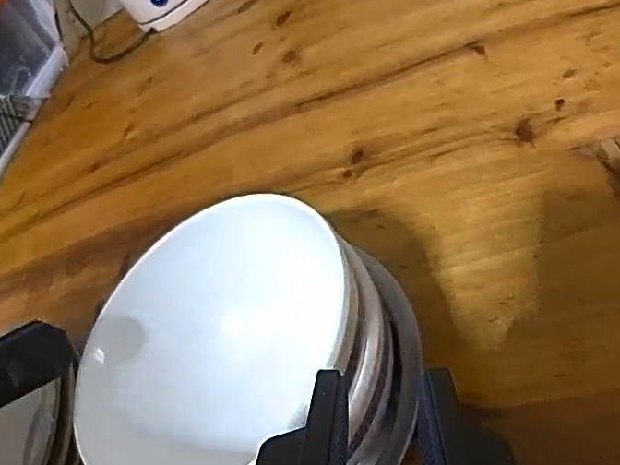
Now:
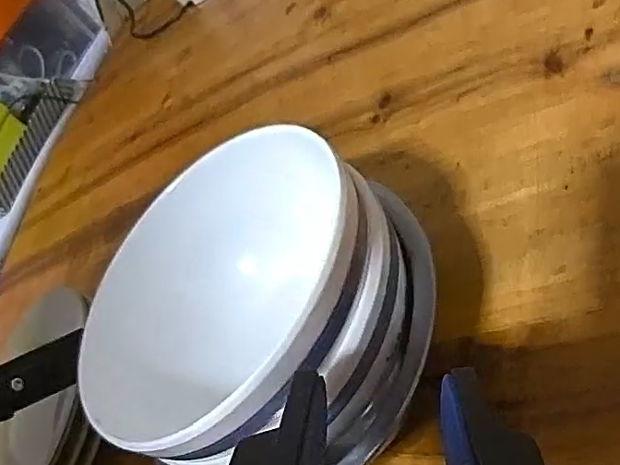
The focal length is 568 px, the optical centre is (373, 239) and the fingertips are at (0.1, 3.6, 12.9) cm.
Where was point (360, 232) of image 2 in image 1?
[360, 311]
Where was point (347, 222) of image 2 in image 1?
[350, 305]
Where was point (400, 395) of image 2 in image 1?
[393, 452]
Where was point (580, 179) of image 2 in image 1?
[549, 250]
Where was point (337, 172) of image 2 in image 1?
[338, 252]
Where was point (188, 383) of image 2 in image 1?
[186, 449]
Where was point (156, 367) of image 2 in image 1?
[152, 430]
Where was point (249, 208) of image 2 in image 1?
[242, 275]
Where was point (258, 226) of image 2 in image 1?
[252, 295]
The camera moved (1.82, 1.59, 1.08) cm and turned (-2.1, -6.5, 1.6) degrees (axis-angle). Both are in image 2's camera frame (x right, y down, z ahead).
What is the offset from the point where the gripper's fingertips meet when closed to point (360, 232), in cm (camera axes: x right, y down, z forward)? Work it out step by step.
Same point in image 1: (360, 311)
Lens distortion: small
Corrected for the turn = (360, 311) rotated by (2.1, 6.5, -1.6) degrees = (426, 290)
Parallax in x = 426 - 360 = 66 px
Pixels from centre = 426 - 373 = 53 px
Depth = (focal length * move right - pixels from centre * move ahead) / parallax = (568 * 1.82 - 53 * 1.08) / 66 = (1033.76 - 57.24) / 66 = 976.52 / 66 = 14.8 cm
Right of the camera = (x - centre x) * depth / focal length = (360 - 373) * 14.8 / 568 = -0.3 cm
Down from the camera = (y - centre y) * depth / focal length = (232 - 239) * 14.8 / 568 = -0.2 cm
From the fingertips = (right, down, depth) - fingertips = (-0.3, -0.2, 14.8) - (0.1, 3.6, 12.9) = (-0.4, -3.8, 1.9) cm
Between the fingers? no
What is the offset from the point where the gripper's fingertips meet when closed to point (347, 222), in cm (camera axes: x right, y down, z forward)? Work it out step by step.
Same point in image 1: (350, 305)
Lens distortion: small
Corrected for the turn = (350, 305) rotated by (2.1, 6.5, -1.6) degrees = (416, 284)
Parallax in x = 416 - 347 = 69 px
Pixels from centre = 416 - 373 = 43 px
Depth = (focal length * move right - pixels from centre * move ahead) / parallax = (568 * 1.82 - 43 * 1.08) / 69 = (1033.76 - 46.44) / 69 = 987.32 / 69 = 14.3 cm
Right of the camera = (x - centre x) * depth / focal length = (347 - 373) * 14.3 / 568 = -0.7 cm
Down from the camera = (y - centre y) * depth / focal length = (222 - 239) * 14.3 / 568 = -0.4 cm
From the fingertips = (right, down, depth) - fingertips = (-0.7, -0.4, 14.3) - (0.1, 3.6, 12.9) = (-0.8, -4.0, 1.4) cm
Between the fingers? no
